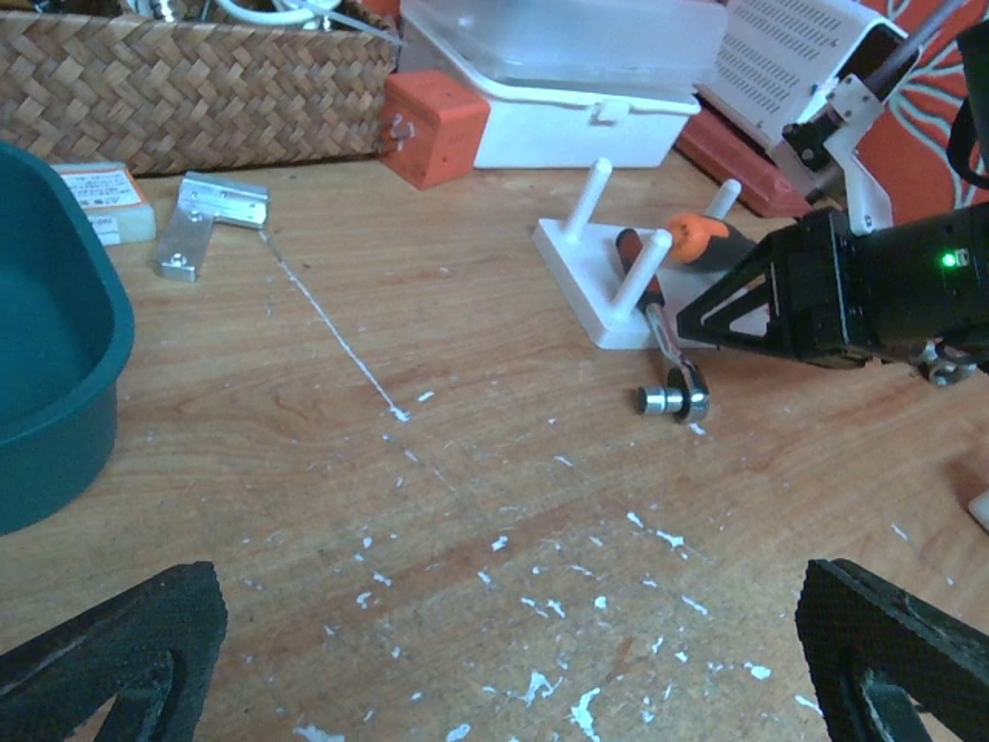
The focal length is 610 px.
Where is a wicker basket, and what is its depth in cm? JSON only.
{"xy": [156, 96], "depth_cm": 31.2}
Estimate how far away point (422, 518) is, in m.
0.255
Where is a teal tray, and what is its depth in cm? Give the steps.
Location: (67, 316)
Edges: (67, 187), (67, 503)
Size in the image = 503 − 187 = 316 px
Actual size ≈ 11.7 cm
Depth = focal length × actual size ÷ size in the image = 610 × 11.7 ÷ 316 = 22.6 cm
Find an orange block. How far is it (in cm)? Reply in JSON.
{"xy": [435, 116], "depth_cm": 40.3}
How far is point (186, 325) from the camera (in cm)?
28.5
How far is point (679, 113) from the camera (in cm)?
56.3
